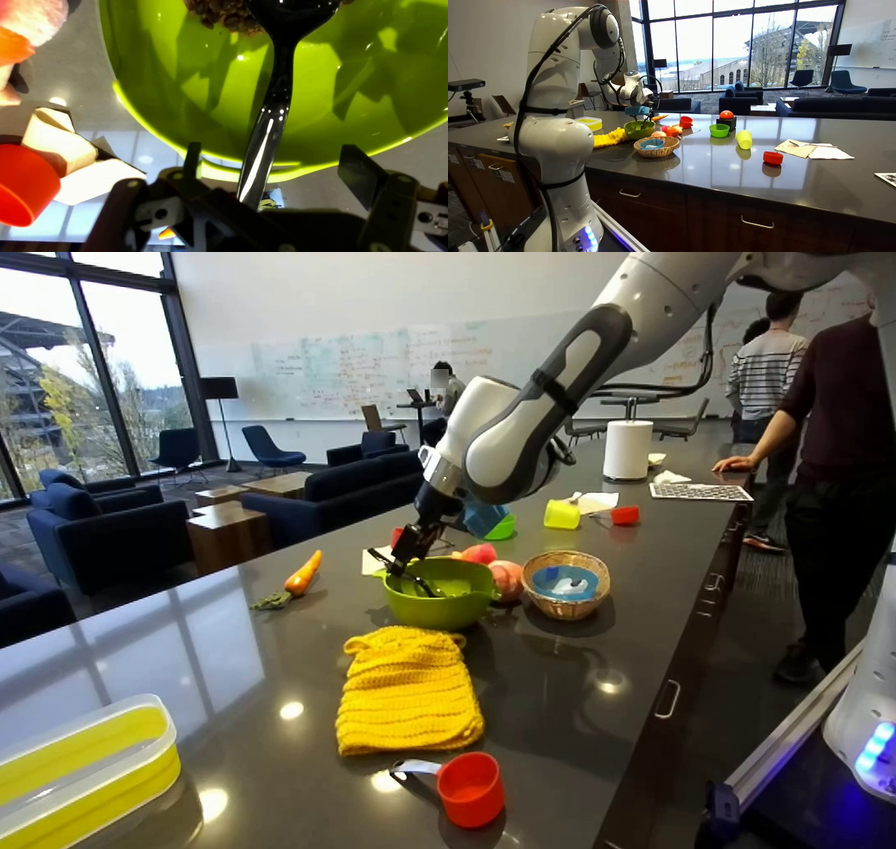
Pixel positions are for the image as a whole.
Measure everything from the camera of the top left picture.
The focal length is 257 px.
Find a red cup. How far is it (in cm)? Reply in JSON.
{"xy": [24, 181], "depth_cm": 25.8}
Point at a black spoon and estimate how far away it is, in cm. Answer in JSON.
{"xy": [282, 70], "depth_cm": 14.4}
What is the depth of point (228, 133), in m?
0.191
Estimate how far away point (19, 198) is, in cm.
25.0
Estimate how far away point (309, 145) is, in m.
0.190
